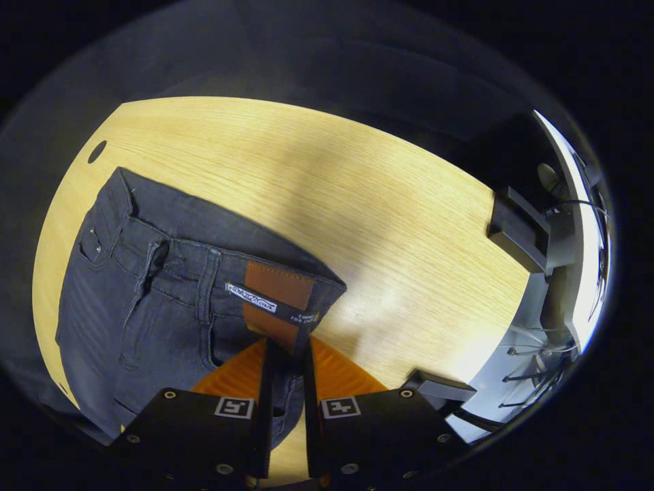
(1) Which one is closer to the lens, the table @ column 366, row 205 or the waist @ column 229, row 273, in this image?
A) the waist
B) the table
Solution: A
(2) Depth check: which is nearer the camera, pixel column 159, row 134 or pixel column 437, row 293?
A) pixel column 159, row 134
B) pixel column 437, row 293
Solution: B
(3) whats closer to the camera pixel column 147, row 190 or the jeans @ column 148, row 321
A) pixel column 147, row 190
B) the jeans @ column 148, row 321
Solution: B
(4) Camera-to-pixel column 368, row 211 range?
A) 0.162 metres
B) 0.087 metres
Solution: A
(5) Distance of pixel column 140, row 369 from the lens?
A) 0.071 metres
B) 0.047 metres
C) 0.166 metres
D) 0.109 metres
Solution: D
